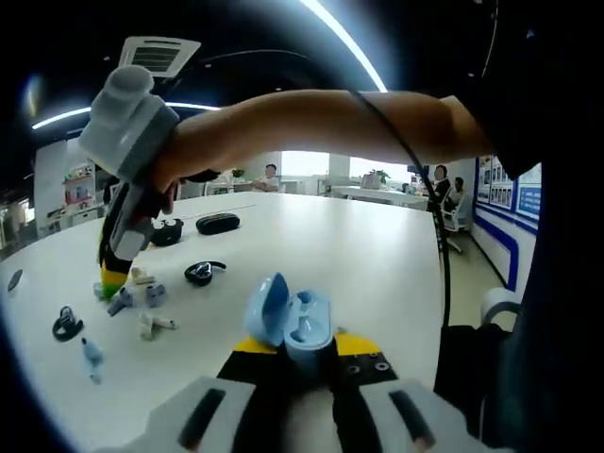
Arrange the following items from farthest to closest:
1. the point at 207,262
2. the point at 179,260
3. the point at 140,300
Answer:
the point at 179,260
the point at 207,262
the point at 140,300

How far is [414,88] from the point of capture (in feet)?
7.936

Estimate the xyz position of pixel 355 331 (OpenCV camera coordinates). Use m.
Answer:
(0.035, 0.067, 0.129)

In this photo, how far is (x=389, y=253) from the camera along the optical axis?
0.907ft

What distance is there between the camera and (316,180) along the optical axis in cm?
505.2

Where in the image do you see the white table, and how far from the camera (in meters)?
(359, 255), 0.267 meters

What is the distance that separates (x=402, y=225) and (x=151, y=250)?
0.536 meters

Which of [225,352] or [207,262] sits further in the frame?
[207,262]

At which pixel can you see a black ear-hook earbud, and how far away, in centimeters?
(202, 273), 18.7 centimeters

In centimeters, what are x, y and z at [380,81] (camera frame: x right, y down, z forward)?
(115.8, -243.6, 223.2)

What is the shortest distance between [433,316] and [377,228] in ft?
0.968

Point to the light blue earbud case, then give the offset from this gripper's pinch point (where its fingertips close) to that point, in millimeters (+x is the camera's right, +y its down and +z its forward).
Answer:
(293, 325), offset (-4, -7, -32)

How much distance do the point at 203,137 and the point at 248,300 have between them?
13.9 centimetres

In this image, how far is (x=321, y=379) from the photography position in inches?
3.47

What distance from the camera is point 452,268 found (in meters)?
1.755

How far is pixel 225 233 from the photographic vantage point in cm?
35.1

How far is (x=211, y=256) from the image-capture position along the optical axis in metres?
0.249

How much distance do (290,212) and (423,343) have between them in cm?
47.9

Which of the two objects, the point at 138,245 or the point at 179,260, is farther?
the point at 179,260

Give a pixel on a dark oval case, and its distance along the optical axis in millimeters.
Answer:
(218, 223), 352 millimeters

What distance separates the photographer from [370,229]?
399 mm
